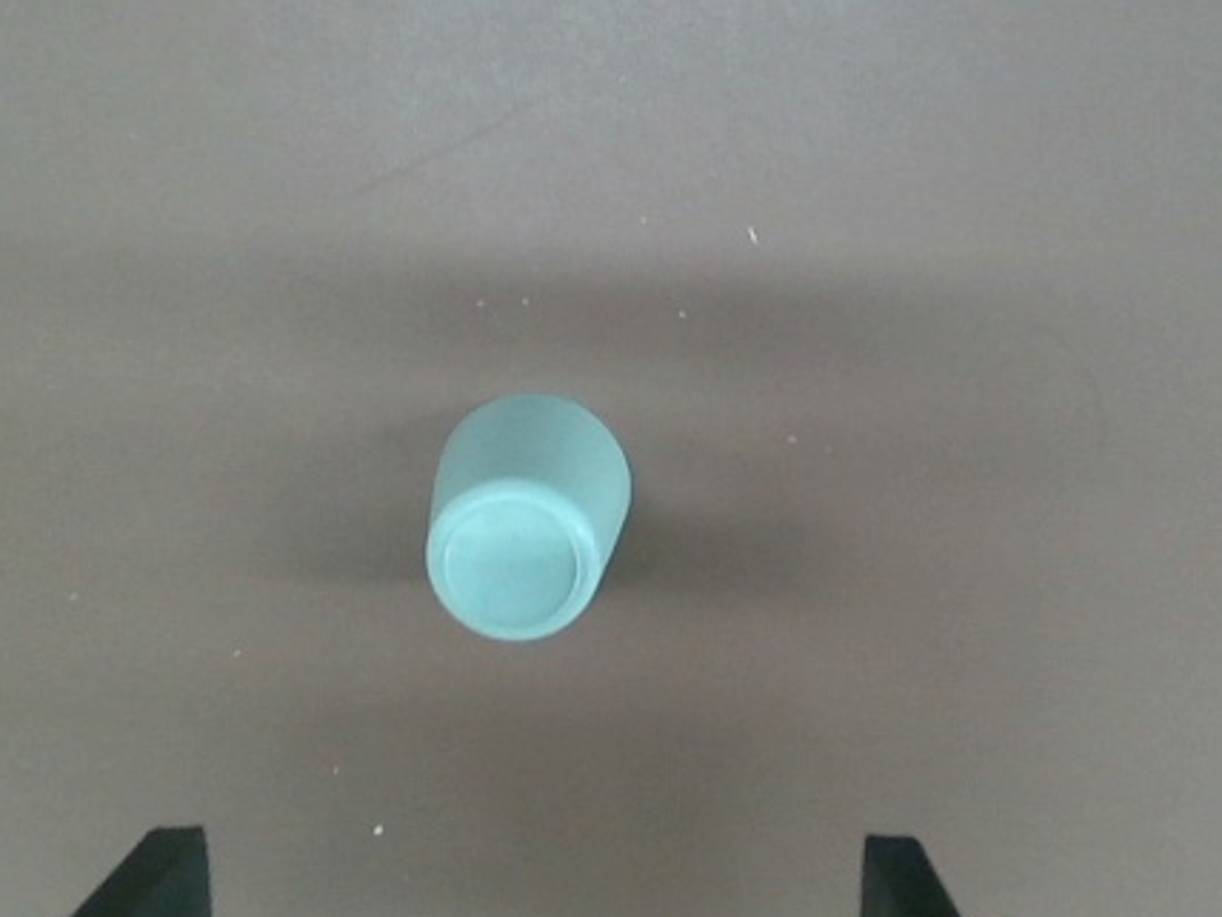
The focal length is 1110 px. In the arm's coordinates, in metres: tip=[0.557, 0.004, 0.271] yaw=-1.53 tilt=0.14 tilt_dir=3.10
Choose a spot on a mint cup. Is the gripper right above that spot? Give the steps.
Mint cup: at (535, 481)
Spot straight below the gripper: (592, 449)
Error right in the image ≈ -0.017 m
Error up in the image ≈ 0.002 m
Image right, in the arm's axes = (cos(yaw), sin(yaw)) = (cos(-1.53), sin(-1.53)) = (0.041, -0.999)
Image up, in the arm's axes = (-sin(yaw), cos(yaw)) = (0.999, 0.041)
Move = error right * image right + error up * image up = -0.017 * (0.041, -0.999) + 0.002 * (0.999, 0.041) = (0.001, 0.017) m
New position = tip + move = (0.557, 0.004) + (0.001, 0.017) = (0.558, 0.021) m
Length of the move = sqrt(0.001^2 + 0.017^2) = 0.017 m
Lined up (within 0.02 m)? 0.017 < 0.02, so yes
